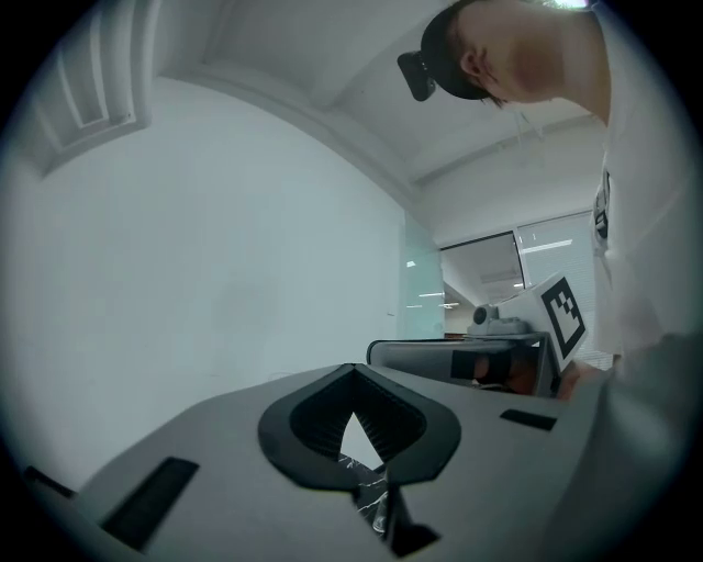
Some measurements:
How far from the camera would you say the spot at column 424, row 279 is? Roughly 1.53 m
How far from the camera would you say the spot at column 346, row 172 is? Roughly 1.12 m
How far from the camera would you say the spot at column 419, row 133 is? Roughly 1.49 m
How far from the camera would you say the spot at column 241, row 385 is? Roughly 0.54 m
How far from the camera would you say the spot at column 403, row 145 is? Roughly 1.70 m
How far from the camera would you say the spot at column 419, row 277 is? Roughly 1.48 m
